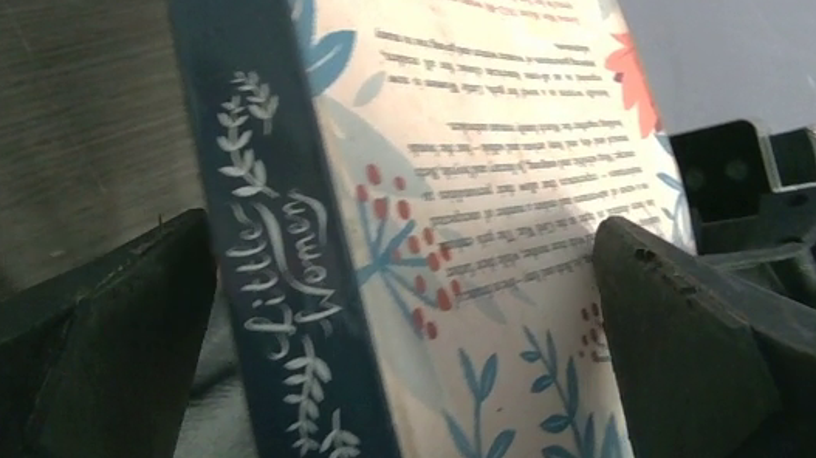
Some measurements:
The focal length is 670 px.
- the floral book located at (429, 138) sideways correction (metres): right by 0.005
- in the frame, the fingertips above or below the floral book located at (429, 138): below
